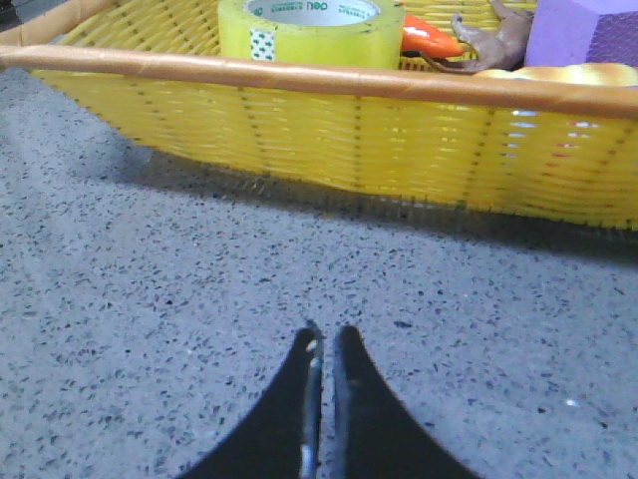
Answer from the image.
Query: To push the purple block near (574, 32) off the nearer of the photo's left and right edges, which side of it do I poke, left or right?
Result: Left.
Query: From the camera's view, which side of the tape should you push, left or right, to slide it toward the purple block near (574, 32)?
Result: Left.
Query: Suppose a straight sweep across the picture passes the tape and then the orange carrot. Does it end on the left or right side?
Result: Right.
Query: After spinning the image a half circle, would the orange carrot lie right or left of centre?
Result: Left.
